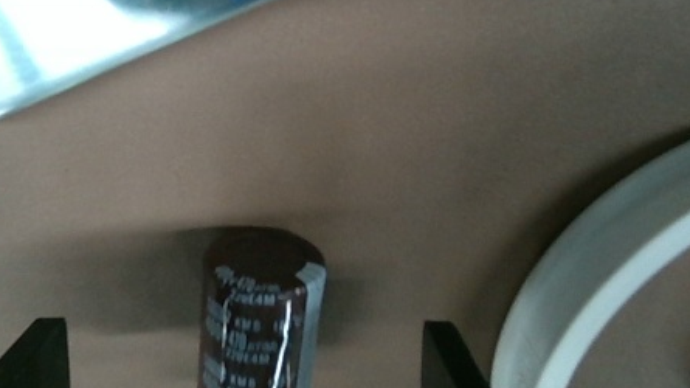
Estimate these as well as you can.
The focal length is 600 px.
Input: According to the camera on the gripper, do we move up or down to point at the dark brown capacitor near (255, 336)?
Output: In the picture, up.
